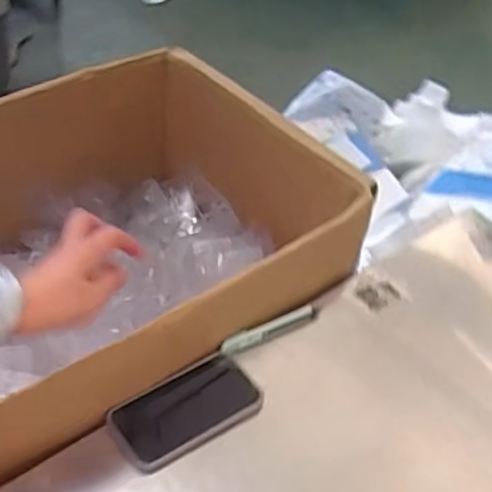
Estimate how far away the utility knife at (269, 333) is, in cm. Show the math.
Opposite edges: (220, 351), (318, 310)
Actual span across the view ≈ 11.6 cm
Apparent span = √((318 - 220)² + (351 - 310)²) = 106 px
Focal length ≈ 690 px
Distance = focal length · actual span / apparent span = 690 · 11.6 / 106 = 75.5 cm
